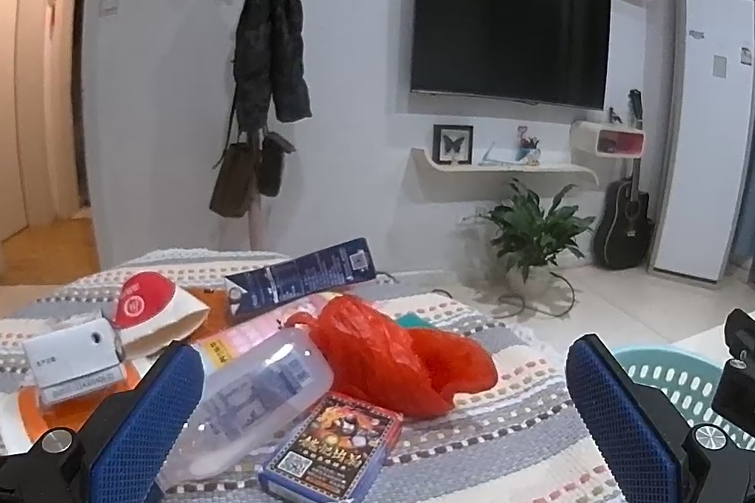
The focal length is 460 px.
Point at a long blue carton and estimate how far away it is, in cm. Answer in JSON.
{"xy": [303, 275], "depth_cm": 38.9}
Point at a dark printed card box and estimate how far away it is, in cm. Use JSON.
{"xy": [338, 457], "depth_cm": 24.8}
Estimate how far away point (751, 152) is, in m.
2.063
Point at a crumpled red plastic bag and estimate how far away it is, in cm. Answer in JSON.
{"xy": [400, 357], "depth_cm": 29.7}
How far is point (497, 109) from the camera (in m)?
2.046
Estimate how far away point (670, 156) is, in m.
2.210
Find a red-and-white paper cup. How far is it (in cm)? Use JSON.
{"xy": [155, 312], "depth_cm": 35.6}
